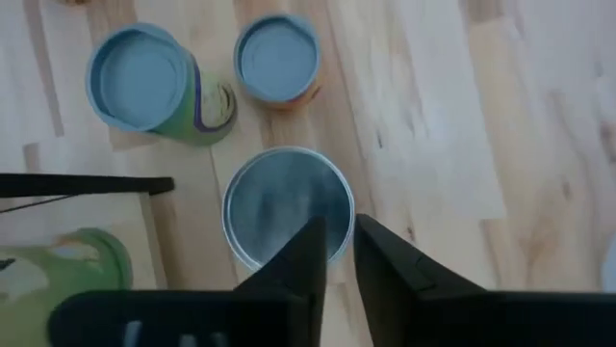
Is 0.2 m more than the distance from the fingertips to the can at (x=155, y=95)? True or false?
Answer: true
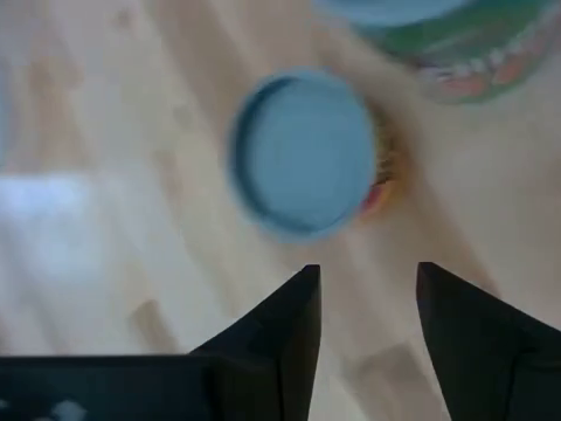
Is 0.1 m more than the distance from the fingertips to the blue lid at (x=302, y=152)? True or false?
Answer: true
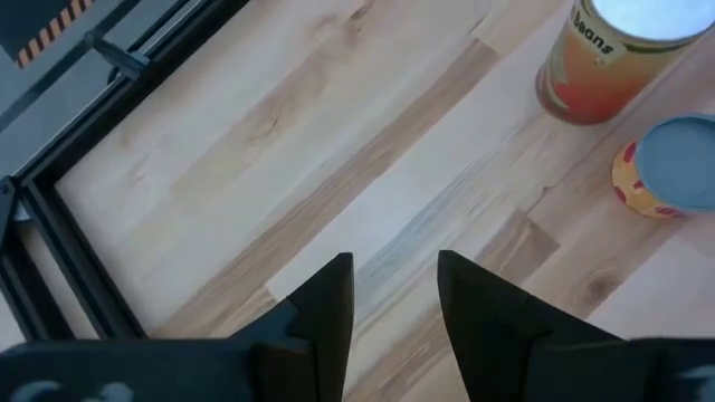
Is 0.45 m more than the distance from the fingertips to the black frame rail at (x=145, y=68)? True or false?
Answer: true
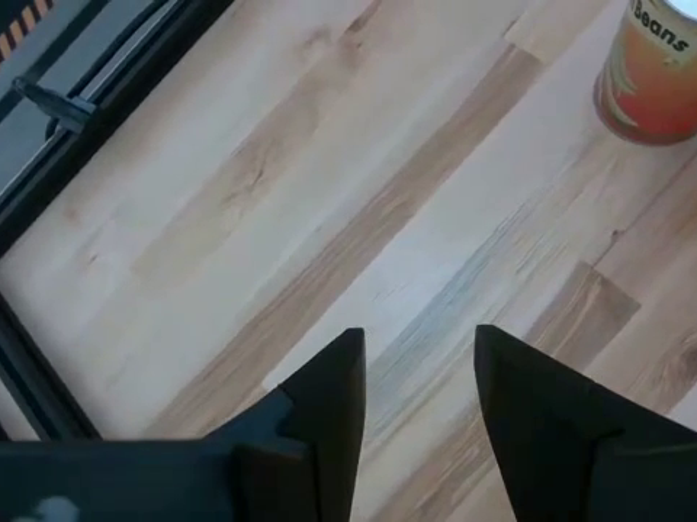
Is 0.27 m more than the distance from the fingertips to the yellowish can at (x=694, y=44)? True or false?
Answer: true
